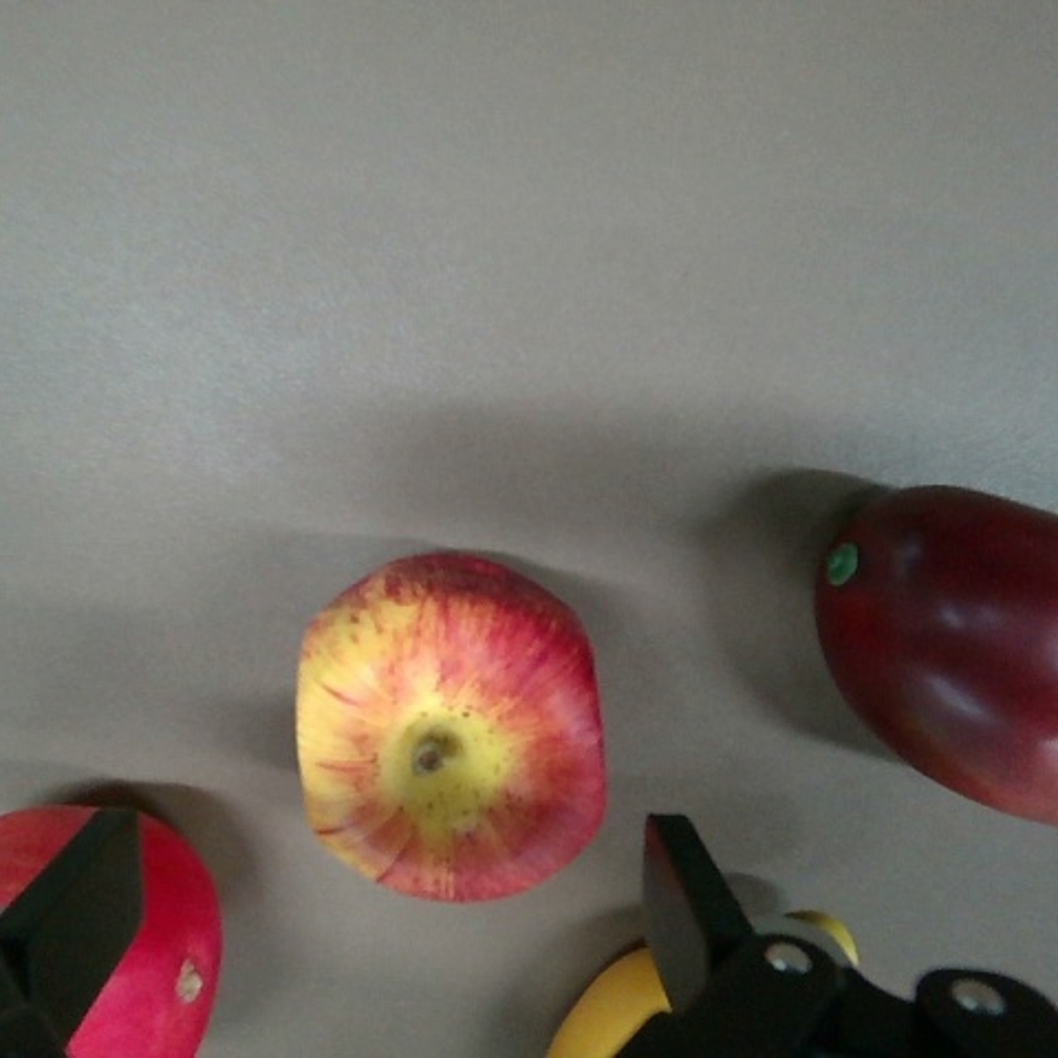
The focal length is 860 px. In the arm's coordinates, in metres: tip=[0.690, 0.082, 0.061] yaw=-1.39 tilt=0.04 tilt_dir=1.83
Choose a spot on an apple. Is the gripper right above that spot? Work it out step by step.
Apple: pixel (452, 726)
Going straight down, the gripper lands at: (393, 855)
Error right in the picture ≈ 0.012 m
Error up in the picture ≈ 0.025 m
Picture right, in the arm's axes = (cos(yaw), sin(yaw)) = (cos(-1.39), sin(-1.39)) = (0.180, -0.984)
Picture up, in the arm's axes = (-sin(yaw), cos(yaw)) = (0.984, 0.180)
Move = error right · picture right + error up · picture up = 0.012 · (0.180, -0.984) + 0.025 · (0.984, 0.180) = (0.027, -0.007) m
Target = tip + move = (0.690, 0.082) + (0.027, -0.007) = (0.717, 0.075) m
Distance to move = √(0.027² + (-0.007)²) = 0.028 m
Lined up (within 0.02 m)? 0.028 ≥ 0.02, so no
